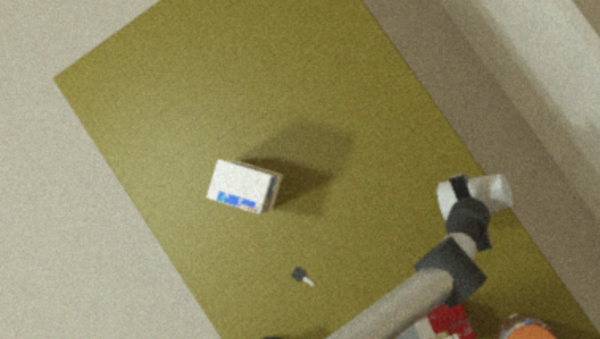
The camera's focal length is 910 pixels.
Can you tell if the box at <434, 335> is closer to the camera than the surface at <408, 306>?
no
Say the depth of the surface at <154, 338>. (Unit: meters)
around 2.28 m
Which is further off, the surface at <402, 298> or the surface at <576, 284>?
the surface at <576, 284>
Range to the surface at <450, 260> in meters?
around 1.22 m
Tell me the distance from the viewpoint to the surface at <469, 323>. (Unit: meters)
around 1.51 m
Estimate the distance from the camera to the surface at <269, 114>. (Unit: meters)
around 1.61 m
